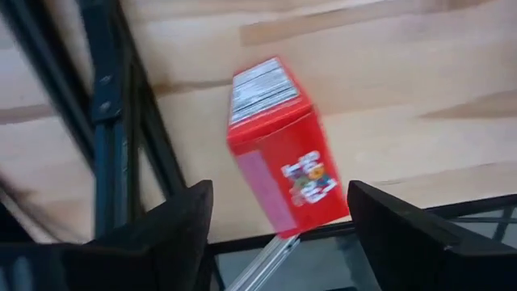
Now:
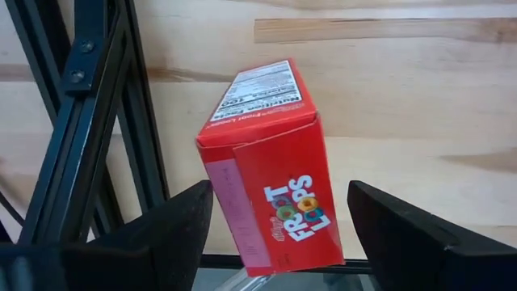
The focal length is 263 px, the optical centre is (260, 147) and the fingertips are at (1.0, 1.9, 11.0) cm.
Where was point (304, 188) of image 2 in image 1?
[314, 161]
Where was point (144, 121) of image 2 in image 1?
[158, 132]
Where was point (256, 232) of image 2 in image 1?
[282, 202]
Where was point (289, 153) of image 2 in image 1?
[298, 136]
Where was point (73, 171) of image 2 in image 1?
[121, 185]
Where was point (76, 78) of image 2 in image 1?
[104, 107]
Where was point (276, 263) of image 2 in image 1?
[300, 223]
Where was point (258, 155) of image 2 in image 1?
[274, 143]
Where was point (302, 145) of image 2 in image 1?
[306, 130]
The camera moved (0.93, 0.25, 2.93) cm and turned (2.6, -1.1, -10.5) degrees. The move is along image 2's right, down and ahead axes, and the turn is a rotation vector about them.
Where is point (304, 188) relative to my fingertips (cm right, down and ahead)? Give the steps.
Same point in image 1: (314, 161)
Lens distortion: small, but there's too little parallax to triangulate reliably
Depth by eye ≈ 9.6 cm
Right of the camera = (x - centre x) · depth / focal length = (304 - 260) · 9.6 / 263 = 1.6 cm
Down from the camera = (y - centre y) · depth / focal length = (188 - 147) · 9.6 / 263 = 1.5 cm
From the fingertips = (right, down, depth) - fingertips = (1.6, 1.5, 9.6) - (1.0, 1.9, 11.0) = (0.6, -0.4, -1.4) cm
Would closing now pinch that exact spot? yes
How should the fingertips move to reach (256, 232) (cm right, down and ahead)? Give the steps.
Same point in image 1: (282, 202)
Lens distortion: small
Corrected for the turn = (282, 202) rotated by (-2.6, 1.1, 10.5) degrees = (276, 218)
Shift in x = 276 - 256 = 20 px
Pixels from centre = 276 - 260 = 16 px
Depth = (focal length · move right - pixels from centre · move ahead) / shift = (263 · 0.93 - 16 · 2.93) / 20 = (244.59 - 46.88) / 20 = 197.71 / 20 = 9.9 cm
Right of the camera = (x - centre x) · depth / focal length = (256 - 260) · 9.9 / 263 = -0.2 cm
Down from the camera = (y - centre y) · depth / focal length = (232 - 147) · 9.9 / 263 = 3.2 cm
From the fingertips = (right, down, depth) - fingertips = (-0.2, 3.2, 9.9) - (1.0, 1.9, 11.0) = (-1.2, 1.3, -1.1) cm
Would closing now pinch that exact spot? yes
